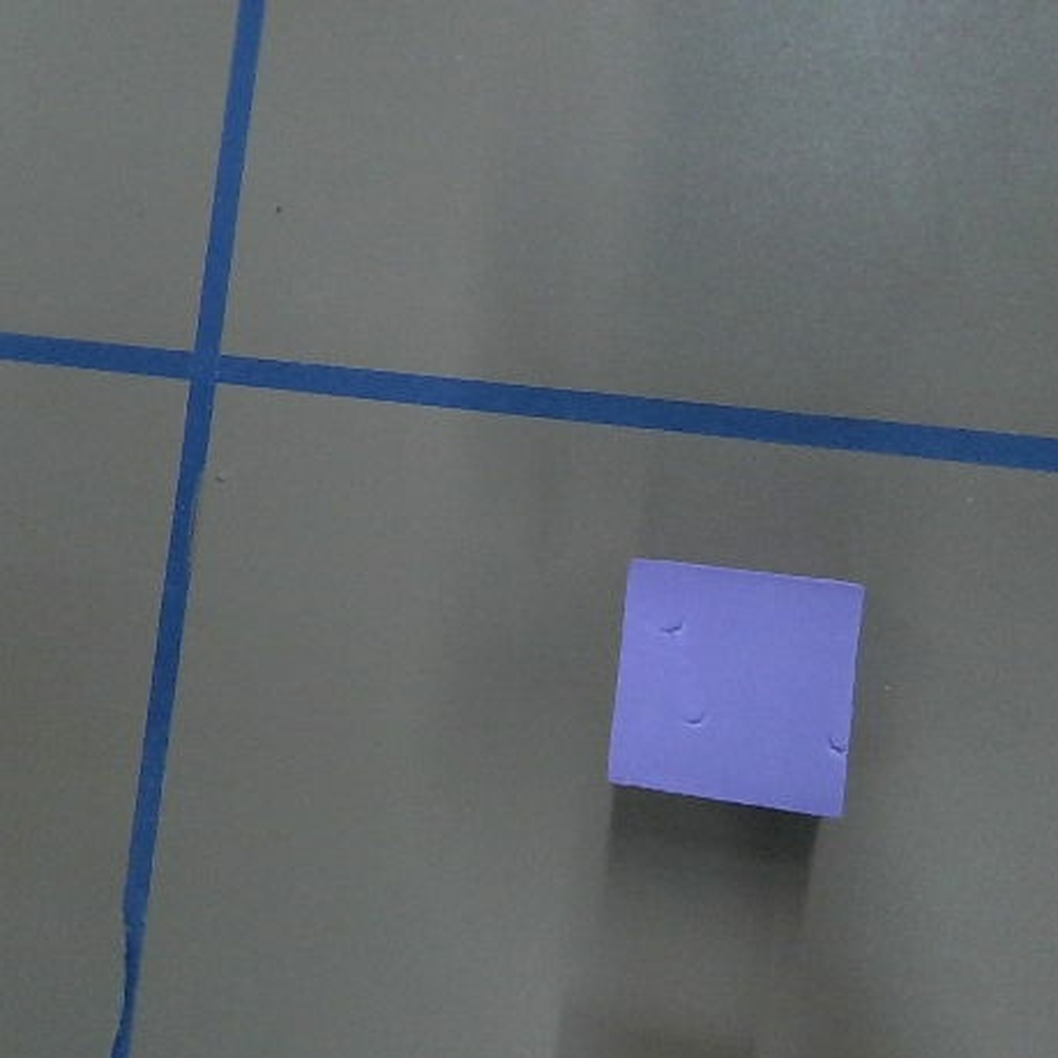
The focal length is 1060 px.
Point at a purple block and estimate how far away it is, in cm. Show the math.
Pixel: (734, 697)
Endpoints: (618, 675), (852, 699)
Apparent size = √((852 − 618)² + (699 − 675)²) = 235 px
True size ≈ 6.0 cm
Depth = focal length × true size ÷ apparent size = 1060 × 6.0 ÷ 235 = 27.1 cm
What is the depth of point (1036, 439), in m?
0.319
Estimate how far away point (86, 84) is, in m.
0.388
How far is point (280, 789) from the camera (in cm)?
36.8
